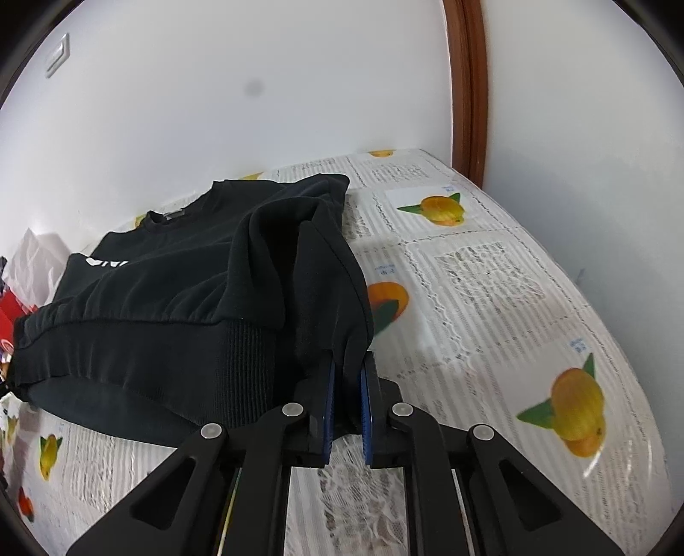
Input: Give me the range from the camera to the ribbed hem seen at column 141, row 342. [cm] A rough figure will do.
Output: roughly 14 cm
Input: Seen from the camera, which is farther off, the spot at column 403, row 445 or the spot at column 196, row 325?
Output: the spot at column 196, row 325
Input: Need depth of the spot at column 472, row 346 from the camera. [cm] A rough figure will do.
Output: roughly 17 cm
Input: Depth reading at the spot at column 307, row 277 (cm)? A rough figure will do.
Output: roughly 15 cm
Input: What's the z-distance of the spot at column 260, row 342 from the camera (cm)? A rough figure will do.
Output: roughly 13 cm
Input: Which one is more in the foreground, the spot at column 302, row 340 or the spot at column 180, row 479?
Output: the spot at column 180, row 479
Input: Quick check: how far is the spot at column 180, row 479 from the ribbed hem seen at column 141, row 342 (cm)? A rough figure will do.
Output: roughly 14 cm
